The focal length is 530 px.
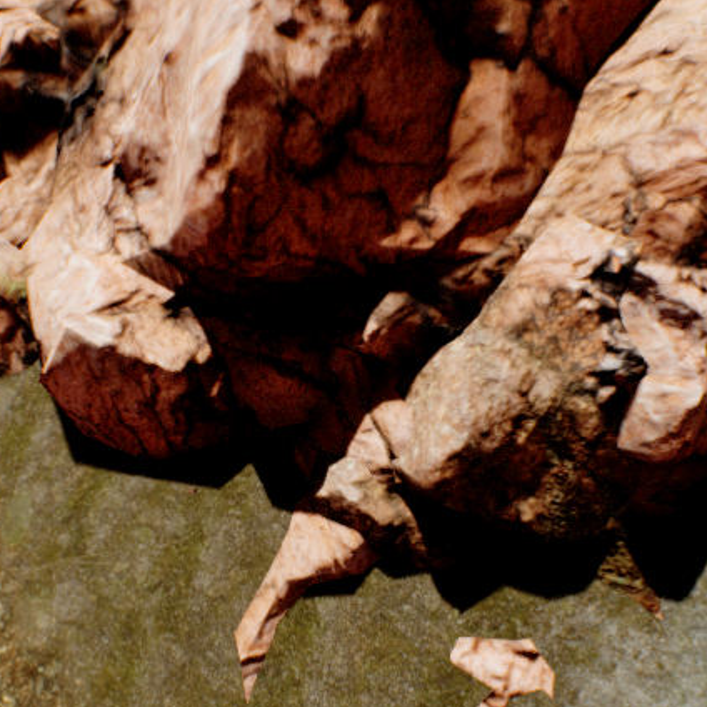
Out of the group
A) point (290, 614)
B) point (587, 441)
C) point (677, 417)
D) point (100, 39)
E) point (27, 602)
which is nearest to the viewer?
point (677, 417)

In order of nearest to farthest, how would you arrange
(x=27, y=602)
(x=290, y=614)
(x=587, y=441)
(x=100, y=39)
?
1. (x=587, y=441)
2. (x=290, y=614)
3. (x=27, y=602)
4. (x=100, y=39)

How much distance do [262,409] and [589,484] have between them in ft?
21.1

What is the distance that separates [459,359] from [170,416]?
6197 mm

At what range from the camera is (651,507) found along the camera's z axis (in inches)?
375

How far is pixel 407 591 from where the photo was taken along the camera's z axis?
9.94m

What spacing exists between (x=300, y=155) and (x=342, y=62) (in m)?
1.60

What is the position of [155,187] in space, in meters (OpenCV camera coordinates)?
(-4.82, -3.91, 12.99)

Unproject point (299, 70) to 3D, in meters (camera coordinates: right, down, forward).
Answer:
(-0.91, -4.40, 8.95)

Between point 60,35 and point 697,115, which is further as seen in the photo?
point 60,35

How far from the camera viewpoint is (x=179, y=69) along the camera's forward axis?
12258mm

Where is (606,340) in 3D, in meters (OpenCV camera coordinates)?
(3.87, -0.12, 8.74)

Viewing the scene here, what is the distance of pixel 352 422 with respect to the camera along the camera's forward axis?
1081 cm

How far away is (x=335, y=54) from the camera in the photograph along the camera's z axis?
30.4ft

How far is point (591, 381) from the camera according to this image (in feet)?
28.8

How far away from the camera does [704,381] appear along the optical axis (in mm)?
8130

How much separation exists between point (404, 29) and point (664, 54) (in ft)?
13.3

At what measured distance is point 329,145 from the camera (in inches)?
373

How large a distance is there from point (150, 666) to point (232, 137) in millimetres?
10641

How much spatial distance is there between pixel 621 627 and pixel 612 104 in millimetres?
8831

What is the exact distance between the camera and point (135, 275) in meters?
12.1

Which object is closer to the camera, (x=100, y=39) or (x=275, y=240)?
(x=275, y=240)

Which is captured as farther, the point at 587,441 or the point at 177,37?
the point at 177,37
